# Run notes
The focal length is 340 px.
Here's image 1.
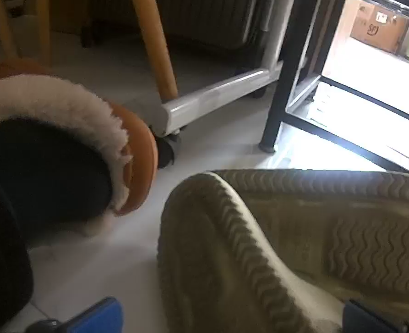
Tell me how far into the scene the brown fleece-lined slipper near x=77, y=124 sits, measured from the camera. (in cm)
26.8 cm from the camera.
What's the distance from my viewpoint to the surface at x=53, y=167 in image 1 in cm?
About 24.3 cm from the camera.
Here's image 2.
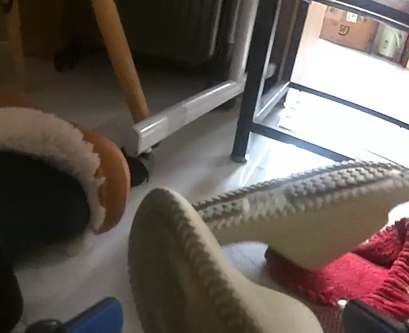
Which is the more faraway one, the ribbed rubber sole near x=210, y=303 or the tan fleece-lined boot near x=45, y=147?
The more distant is the tan fleece-lined boot.
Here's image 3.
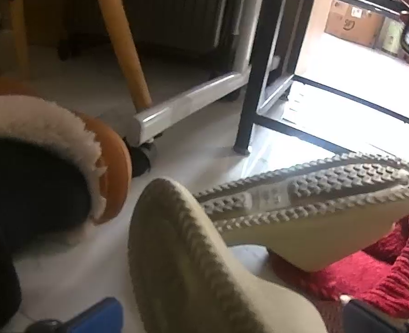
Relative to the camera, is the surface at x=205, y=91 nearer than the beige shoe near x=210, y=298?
No
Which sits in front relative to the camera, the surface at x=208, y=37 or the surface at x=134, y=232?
That would be the surface at x=134, y=232.
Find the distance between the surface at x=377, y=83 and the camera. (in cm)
Maybe 116.3 cm.
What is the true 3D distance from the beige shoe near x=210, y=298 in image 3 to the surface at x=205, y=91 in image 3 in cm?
roughly 34.0 cm
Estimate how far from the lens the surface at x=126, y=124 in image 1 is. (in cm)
The depth is 28.3 cm.
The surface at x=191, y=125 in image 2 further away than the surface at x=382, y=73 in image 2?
No
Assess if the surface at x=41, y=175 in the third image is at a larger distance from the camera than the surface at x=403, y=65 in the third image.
No
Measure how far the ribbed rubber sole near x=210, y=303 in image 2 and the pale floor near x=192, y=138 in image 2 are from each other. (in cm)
My estimate is 38.5 cm.
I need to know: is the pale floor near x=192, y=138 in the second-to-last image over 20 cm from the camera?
Yes
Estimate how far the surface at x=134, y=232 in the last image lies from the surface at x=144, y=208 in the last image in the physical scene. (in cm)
Around 2.4 cm.
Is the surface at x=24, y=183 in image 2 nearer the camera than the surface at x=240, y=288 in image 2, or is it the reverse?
The surface at x=240, y=288 in image 2 is the nearer one.
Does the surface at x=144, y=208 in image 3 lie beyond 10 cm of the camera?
Yes
